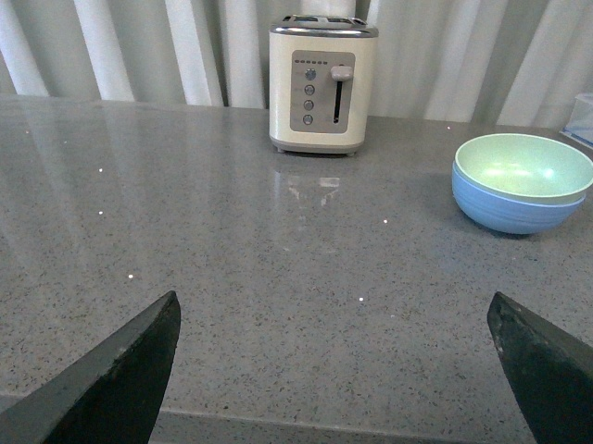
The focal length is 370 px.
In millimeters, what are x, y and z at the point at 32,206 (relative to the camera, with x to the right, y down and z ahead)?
(-311, -24, 433)

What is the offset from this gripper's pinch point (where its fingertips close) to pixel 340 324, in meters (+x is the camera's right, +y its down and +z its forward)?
(0.026, 0.055, 0.188)

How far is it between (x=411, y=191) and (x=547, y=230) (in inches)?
6.33

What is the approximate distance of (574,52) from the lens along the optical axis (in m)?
0.69

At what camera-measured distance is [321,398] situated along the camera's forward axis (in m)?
0.24

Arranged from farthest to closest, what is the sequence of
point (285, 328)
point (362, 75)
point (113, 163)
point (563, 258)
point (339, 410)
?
point (113, 163) → point (362, 75) → point (563, 258) → point (285, 328) → point (339, 410)

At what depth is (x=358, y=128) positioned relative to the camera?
54.4 centimetres

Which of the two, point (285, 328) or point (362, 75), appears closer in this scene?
point (285, 328)

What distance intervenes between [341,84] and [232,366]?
0.40m

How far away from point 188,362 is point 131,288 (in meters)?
0.10

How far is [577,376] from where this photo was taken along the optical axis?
72mm

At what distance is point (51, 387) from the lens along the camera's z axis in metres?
0.07

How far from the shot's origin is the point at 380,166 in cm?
56.1

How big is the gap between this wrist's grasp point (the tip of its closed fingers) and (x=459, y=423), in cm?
18.1

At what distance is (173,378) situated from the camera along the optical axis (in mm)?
245

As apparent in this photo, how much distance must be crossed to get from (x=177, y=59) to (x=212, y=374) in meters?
0.72

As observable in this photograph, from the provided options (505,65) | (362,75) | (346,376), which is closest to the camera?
(346,376)

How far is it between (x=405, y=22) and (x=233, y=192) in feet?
1.64

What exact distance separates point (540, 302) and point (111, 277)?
1.237 feet

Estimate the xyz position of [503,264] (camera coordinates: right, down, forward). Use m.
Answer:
(0.204, 0.036, 0.361)

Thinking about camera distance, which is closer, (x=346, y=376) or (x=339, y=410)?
(x=339, y=410)

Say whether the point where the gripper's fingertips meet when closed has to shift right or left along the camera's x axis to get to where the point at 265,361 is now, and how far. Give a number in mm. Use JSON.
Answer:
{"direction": "left", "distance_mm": 30}

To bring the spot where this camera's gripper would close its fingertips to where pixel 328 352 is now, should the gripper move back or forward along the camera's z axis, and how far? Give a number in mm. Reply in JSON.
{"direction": "forward", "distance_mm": 164}

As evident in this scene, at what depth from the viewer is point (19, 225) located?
1.305 ft

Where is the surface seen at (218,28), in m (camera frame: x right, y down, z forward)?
(-0.159, -0.407, 0.749)

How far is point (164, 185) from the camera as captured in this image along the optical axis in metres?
0.49

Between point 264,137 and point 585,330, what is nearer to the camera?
point 585,330
